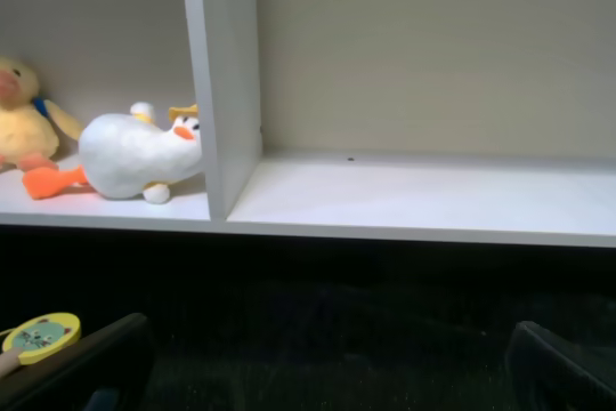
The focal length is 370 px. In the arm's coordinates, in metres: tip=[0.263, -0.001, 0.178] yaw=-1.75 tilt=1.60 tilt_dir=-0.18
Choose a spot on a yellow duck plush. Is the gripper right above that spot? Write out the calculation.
Yellow duck plush: pixel (19, 140)
Spot straight below the gripper: below the picture
Offset right in the picture: about -0.324 m
Offset up in the picture: about 0.290 m
Picture right, in the arm's axes = (cos(yaw), sin(yaw)) = (cos(-1.75), sin(-1.75)) = (-0.178, -0.984)
Picture up, in the arm's axes = (-sin(yaw), cos(yaw)) = (0.984, -0.178)
Move = offset right * picture right + offset up * picture up = -0.324 * (-0.178, -0.984) + 0.290 * (0.984, -0.178) = (0.343, 0.267) m
New position = tip + move = (0.263, -0.001) + (0.343, 0.267) = (0.606, 0.266) m
Length of the move = sqrt(0.343^2 + 0.267^2) = 0.435 m
Lined up (within 0.02 m)? 0.435 >= 0.02, so no
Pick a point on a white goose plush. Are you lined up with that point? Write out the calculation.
White goose plush: pixel (139, 158)
Spot straight below the gripper: below the picture
Offset right in the picture: about -0.170 m
Offset up in the picture: about 0.229 m
Picture right, in the arm's axes = (cos(yaw), sin(yaw)) = (cos(-1.75), sin(-1.75)) = (-0.178, -0.984)
Picture up, in the arm's axes = (-sin(yaw), cos(yaw)) = (0.984, -0.178)
Move = offset right * picture right + offset up * picture up = -0.170 * (-0.178, -0.984) + 0.229 * (0.984, -0.178) = (0.256, 0.127) m
New position = tip + move = (0.263, -0.001) + (0.256, 0.127) = (0.519, 0.126) m
Length of the move = sqrt(0.256^2 + 0.127^2) = 0.286 m
Lined up (within 0.02 m)? 0.286 >= 0.02, so no
